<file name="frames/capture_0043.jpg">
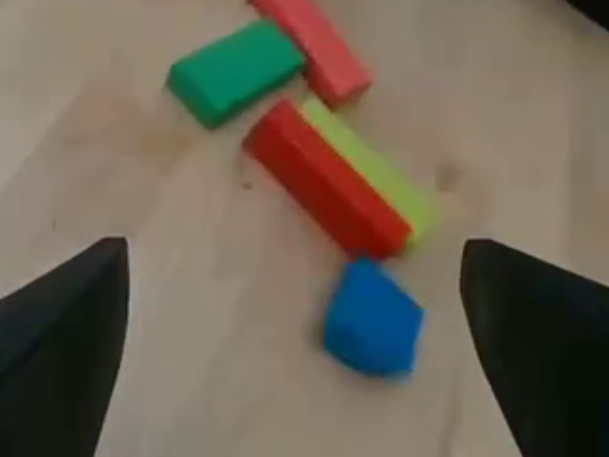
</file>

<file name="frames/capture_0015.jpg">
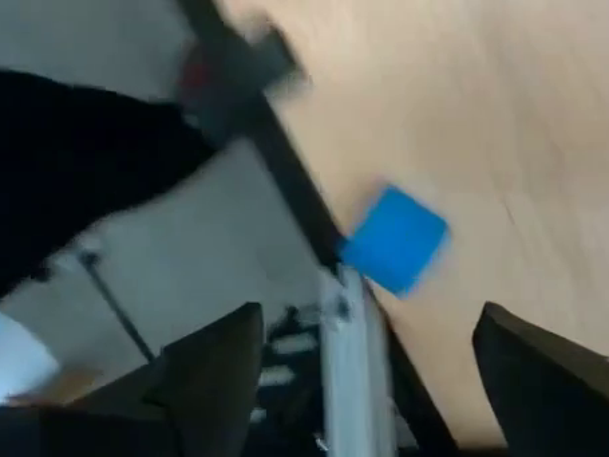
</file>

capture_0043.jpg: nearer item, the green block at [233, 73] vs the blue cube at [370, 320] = The blue cube.
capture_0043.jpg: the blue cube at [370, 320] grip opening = 3.9 cm.
